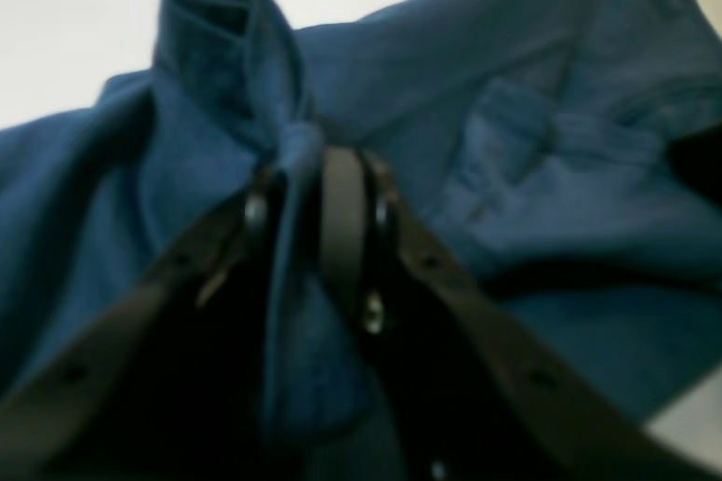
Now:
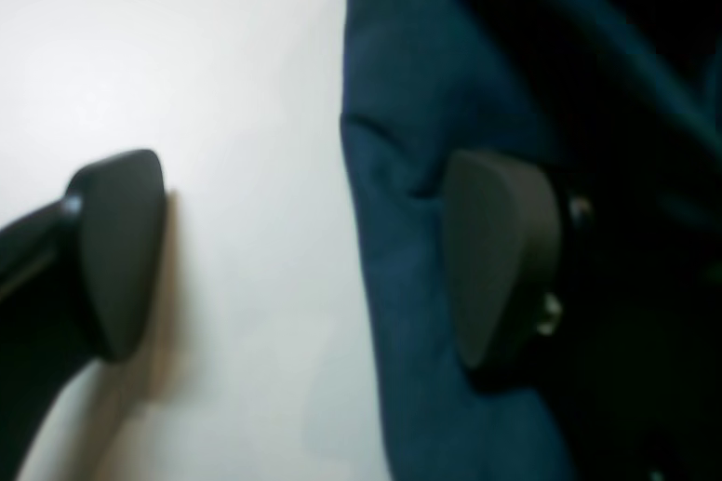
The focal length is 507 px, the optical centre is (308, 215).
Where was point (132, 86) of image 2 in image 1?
out of view
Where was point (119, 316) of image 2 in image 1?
on the gripper
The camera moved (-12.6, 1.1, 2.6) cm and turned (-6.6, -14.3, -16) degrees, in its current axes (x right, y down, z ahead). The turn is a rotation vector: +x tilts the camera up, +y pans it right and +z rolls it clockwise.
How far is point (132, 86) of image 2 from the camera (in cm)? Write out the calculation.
Match in image 1: out of view, so can't triangulate
Estimated depth ~ 13.8 cm
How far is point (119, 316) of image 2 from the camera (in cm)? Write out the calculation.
Match in image 1: it moves with the camera, so can't triangulate
Estimated depth ~ 9.0 cm
